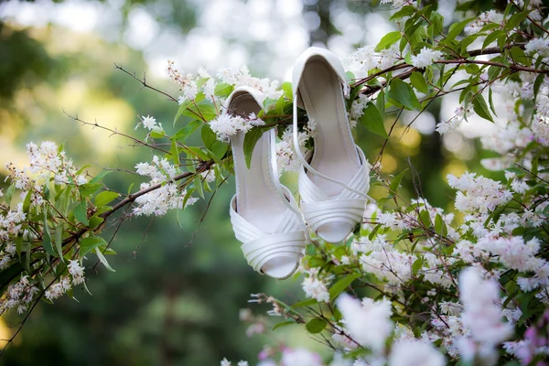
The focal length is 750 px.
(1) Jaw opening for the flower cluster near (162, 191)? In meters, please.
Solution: 0.059 m.
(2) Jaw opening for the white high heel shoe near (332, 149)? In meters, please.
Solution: 0.070 m.
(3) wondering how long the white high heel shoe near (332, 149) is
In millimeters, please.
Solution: 226 mm.
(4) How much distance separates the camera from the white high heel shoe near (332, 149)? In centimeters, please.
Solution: 88.1 cm.
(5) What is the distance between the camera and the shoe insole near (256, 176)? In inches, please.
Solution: 36.2 in.
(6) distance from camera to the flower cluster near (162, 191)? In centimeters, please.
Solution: 88.1 cm.
